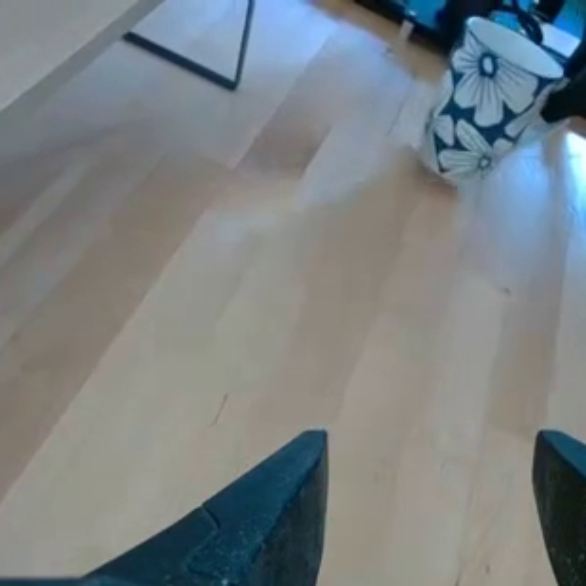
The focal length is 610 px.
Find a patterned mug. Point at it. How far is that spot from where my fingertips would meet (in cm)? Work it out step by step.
Where the fingertips would meet: at (428, 453), depth ≈ 11.0 cm
Patterned mug: at (503, 76), depth ≈ 46.5 cm
Ahead = object depth - fingertip depth = 46.5 - 11.0 = 35.5 cm
Right of the fingertips ≈ 9.0 cm
Down from the fingertips ≈ -22.5 cm
Total distance = √(ahead² + right² + down²) = √(35.5² + 9.0² + (-22.5)²) = 43.0 cm
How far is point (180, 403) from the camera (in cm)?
35.8
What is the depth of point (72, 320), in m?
0.362
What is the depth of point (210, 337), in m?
0.388
